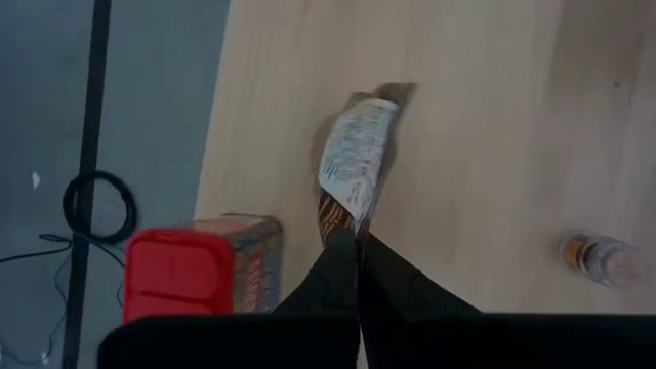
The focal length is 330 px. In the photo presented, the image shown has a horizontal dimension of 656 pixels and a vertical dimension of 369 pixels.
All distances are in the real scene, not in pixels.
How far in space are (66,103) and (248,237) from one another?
155.0cm

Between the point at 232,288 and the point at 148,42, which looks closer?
the point at 232,288

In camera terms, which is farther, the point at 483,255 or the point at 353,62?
the point at 483,255

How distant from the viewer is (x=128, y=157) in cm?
125.1

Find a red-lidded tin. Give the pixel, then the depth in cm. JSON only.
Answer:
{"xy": [200, 276], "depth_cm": 12.0}

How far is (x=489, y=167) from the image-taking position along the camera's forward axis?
31.3 centimetres

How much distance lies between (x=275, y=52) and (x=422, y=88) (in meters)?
0.088

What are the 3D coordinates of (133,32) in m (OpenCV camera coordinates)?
(-0.735, -0.582, 1.230)

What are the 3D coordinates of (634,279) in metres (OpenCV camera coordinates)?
(0.274, 0.082, 0.296)

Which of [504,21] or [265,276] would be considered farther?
[504,21]

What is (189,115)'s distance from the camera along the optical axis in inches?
47.53

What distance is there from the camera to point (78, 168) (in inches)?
50.52

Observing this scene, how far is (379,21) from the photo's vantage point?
186mm

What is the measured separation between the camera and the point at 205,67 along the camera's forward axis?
1192 millimetres

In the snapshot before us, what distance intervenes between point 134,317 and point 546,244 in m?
0.333

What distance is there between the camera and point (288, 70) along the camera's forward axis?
195mm

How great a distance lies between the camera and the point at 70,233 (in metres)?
1.295

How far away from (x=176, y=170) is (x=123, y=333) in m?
1.311
